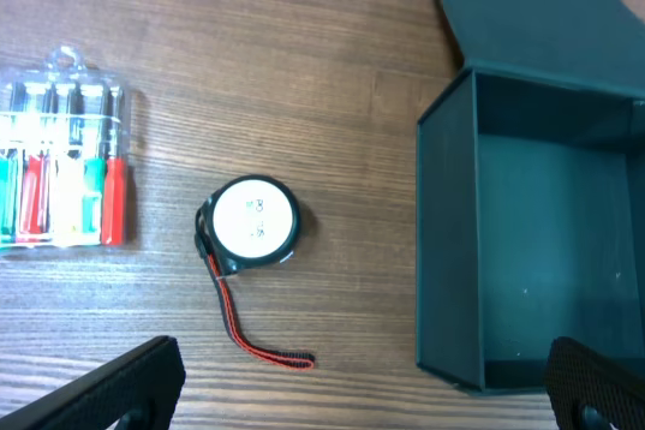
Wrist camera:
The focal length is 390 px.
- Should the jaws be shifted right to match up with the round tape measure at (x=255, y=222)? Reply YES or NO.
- NO
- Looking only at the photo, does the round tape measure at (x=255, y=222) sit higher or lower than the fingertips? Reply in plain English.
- In the photo, the round tape measure at (x=255, y=222) appears higher than the fingertips.
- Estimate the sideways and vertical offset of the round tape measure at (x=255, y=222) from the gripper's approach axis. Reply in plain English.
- Aligning the claw with the round tape measure at (x=255, y=222) in the gripper's frame takes 63 millimetres to the left and 28 millimetres down.
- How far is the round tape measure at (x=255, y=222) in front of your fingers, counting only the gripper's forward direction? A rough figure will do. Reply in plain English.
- The forward offset of the round tape measure at (x=255, y=222) from the gripper's fingertips along the gripper's pointing direction is 127 millimetres.
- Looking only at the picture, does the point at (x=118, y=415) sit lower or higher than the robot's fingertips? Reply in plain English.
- In the picture, the point at (x=118, y=415) appears lower than the robot's fingertips.
